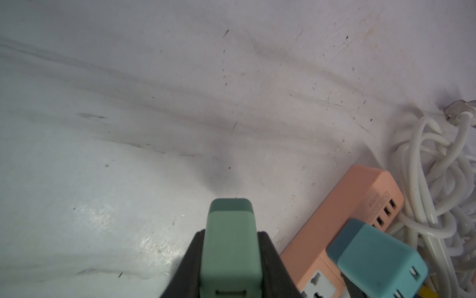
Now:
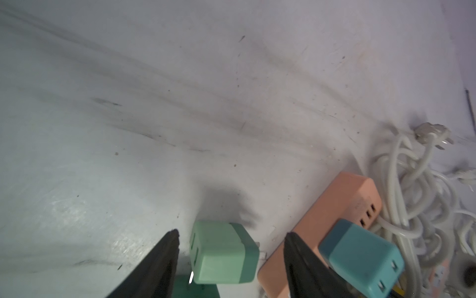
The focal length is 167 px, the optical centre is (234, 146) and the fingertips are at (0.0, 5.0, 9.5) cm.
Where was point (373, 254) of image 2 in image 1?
[388, 259]
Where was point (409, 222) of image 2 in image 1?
[439, 219]
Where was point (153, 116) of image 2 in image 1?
[139, 125]
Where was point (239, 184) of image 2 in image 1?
[236, 186]
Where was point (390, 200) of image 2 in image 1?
[413, 194]
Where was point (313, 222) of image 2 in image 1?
[320, 222]
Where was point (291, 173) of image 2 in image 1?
[293, 171]
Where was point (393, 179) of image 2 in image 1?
[416, 170]
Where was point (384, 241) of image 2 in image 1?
[402, 245]
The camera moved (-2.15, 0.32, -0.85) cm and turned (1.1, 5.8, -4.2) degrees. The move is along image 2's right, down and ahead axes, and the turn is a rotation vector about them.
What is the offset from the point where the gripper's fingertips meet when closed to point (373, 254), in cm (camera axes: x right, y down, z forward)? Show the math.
Same point in image 1: (388, 259)
Lens distortion: small
With the camera's turn undone = (388, 259) rotated by (-1.1, -5.8, 4.2) degrees = (353, 264)
Shift in x = 353 - 373 = -20 px
Pixels from centre = 353 - 234 = 119 px
Depth = (focal length * move right - pixels from centre * move ahead) / shift = (167 * (-2.15) - 119 * (-0.85)) / (-20) = (-359.05 - (-101.15)) / (-20) = -257.9 / (-20) = 12.9 cm
Right of the camera: about 10.8 cm
Down from the camera: about 7.8 cm
From the fingertips = (right, down, depth) - fingertips = (10.8, 7.8, 12.9) - (0.0, 5.0, 9.5) = (10.8, 2.8, 3.4) cm
Between the fingers? no
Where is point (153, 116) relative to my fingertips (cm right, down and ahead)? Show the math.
Same point in image 1: (139, 125)
Lens distortion: small
With the camera's turn undone = (139, 125) rotated by (-1.1, -5.8, 4.2) degrees = (117, 119)
Shift in x = 117 - 153 = -36 px
Pixels from centre = 117 - 234 = -117 px
Depth = (focal length * move right - pixels from centre * move ahead) / shift = (167 * (-2.15) - (-117) * (-0.85)) / (-36) = (-359.05 - 99.45) / (-36) = -458.5 / (-36) = 12.7 cm
Right of the camera: about -6.2 cm
Down from the camera: about -2.1 cm
From the fingertips = (right, down, depth) - fingertips = (-6.2, -2.1, 12.7) - (0.0, 5.0, 9.5) = (-6.2, -7.1, 3.2) cm
Between the fingers? no
